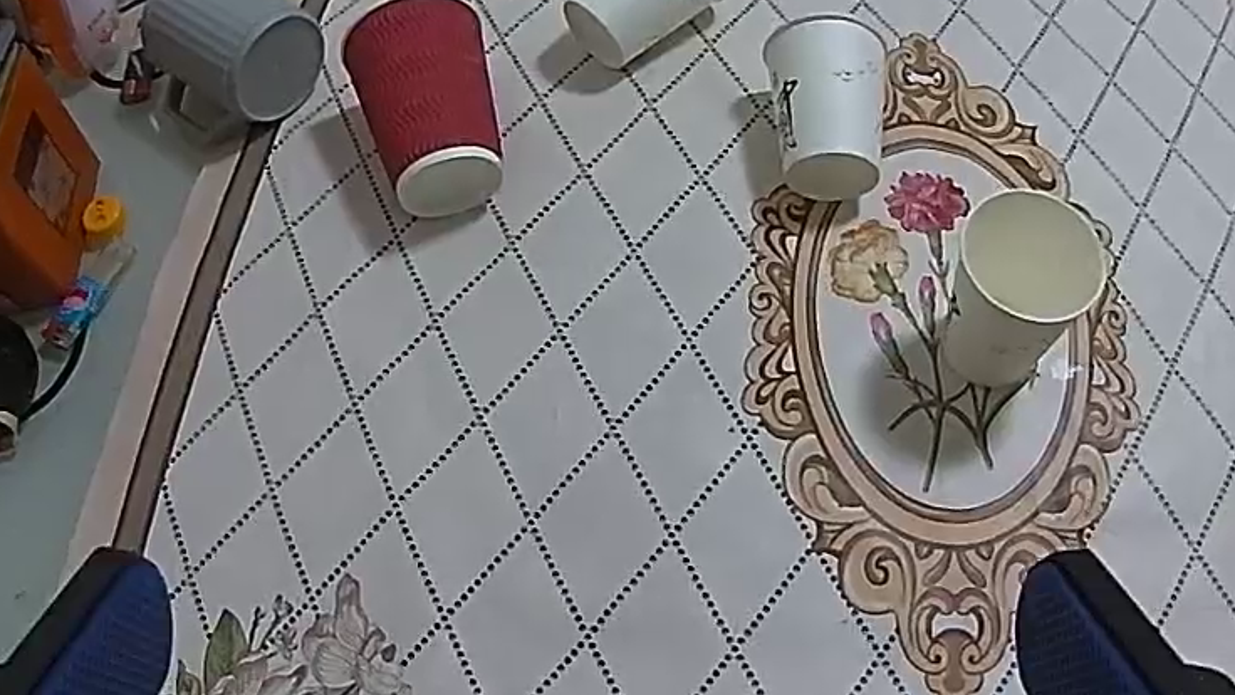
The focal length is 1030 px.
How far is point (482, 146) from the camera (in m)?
0.548
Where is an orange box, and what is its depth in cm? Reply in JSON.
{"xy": [2, 175], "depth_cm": 50.6}
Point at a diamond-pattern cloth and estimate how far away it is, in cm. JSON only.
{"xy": [581, 427], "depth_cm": 50.6}
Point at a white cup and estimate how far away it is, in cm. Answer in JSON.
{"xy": [824, 103], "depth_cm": 53.9}
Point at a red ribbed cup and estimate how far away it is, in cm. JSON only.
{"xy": [427, 103], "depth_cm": 54.7}
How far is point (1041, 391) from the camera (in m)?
0.494
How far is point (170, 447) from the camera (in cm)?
51.3
